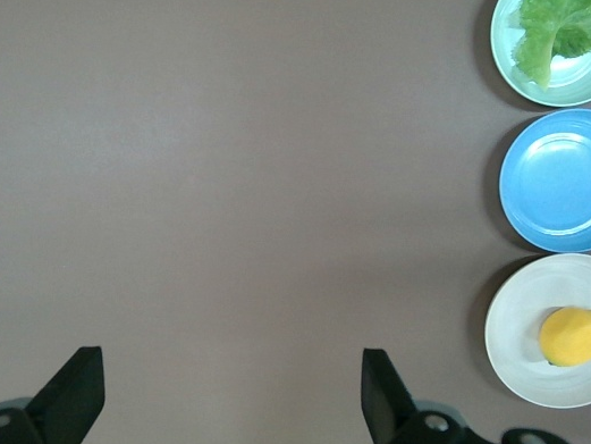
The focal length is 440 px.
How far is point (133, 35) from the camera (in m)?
0.62
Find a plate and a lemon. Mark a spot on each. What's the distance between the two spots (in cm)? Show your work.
Plate: pixel (580, 281), depth ≈ 62.2 cm
Lemon: pixel (572, 333), depth ≈ 58.6 cm
Offset in the image plane ≈ 7.4 cm
Depth offset = 62.2 - 58.6 = 3.6 cm
Total distance = √(offset in the image plane² + depth offset²) = √(7.4² + 3.6²) = 8.2 cm
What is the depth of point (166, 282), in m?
0.65
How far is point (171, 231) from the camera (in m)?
0.64
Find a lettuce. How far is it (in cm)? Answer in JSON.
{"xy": [567, 14], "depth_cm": 57.9}
